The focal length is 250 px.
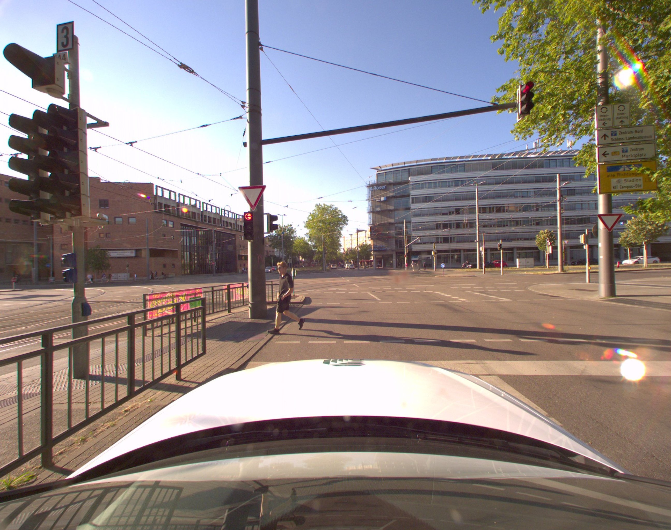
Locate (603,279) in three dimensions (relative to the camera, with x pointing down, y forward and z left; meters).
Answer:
(1.15, 18.07, -18.95)

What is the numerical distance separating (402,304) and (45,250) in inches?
3200

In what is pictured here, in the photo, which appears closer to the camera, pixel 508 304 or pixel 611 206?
pixel 508 304

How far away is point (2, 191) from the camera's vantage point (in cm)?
4912

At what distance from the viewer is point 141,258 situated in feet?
174

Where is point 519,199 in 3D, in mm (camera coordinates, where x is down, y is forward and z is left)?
(-14302, 57199, -40889)

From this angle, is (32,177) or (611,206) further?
(611,206)

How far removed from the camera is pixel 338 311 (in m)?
8.31

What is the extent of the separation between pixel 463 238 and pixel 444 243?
4.25 meters

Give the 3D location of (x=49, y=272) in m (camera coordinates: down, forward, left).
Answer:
(1.91, 55.76, 64.48)

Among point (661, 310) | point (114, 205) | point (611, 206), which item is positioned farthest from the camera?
point (611, 206)

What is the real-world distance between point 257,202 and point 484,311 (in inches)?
305

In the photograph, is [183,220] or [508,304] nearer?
[508,304]

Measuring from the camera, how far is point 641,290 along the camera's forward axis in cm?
1134

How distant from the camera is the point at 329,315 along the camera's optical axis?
25.5 ft

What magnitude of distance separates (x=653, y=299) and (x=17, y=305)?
2881cm

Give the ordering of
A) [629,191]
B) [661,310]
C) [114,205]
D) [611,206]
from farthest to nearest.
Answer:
[611,206], [114,205], [629,191], [661,310]

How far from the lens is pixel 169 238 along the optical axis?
190ft

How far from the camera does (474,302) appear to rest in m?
9.68

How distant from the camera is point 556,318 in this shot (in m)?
6.82

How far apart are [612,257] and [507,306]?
247ft

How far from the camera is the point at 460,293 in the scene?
12.6 meters

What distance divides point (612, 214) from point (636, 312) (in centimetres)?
489
